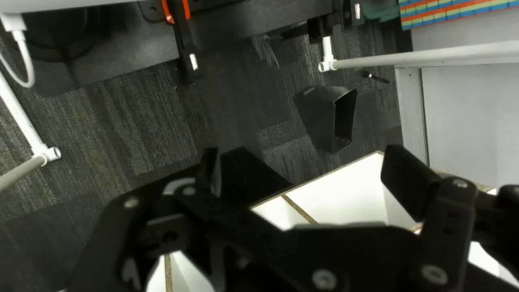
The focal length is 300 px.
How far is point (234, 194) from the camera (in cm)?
85.4
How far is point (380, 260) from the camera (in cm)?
8.2
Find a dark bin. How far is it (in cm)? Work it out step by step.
Pixel: (324, 117)
Edges: (300, 117), (353, 121)
Apparent size = sqrt((353 - 300)^2 + (121 - 117)^2) = 53 px
Real size ≈ 21.5 cm
Depth = focal length * real size / apparent size = 300 * 21.5 / 53 = 121.7 cm
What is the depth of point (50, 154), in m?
0.980
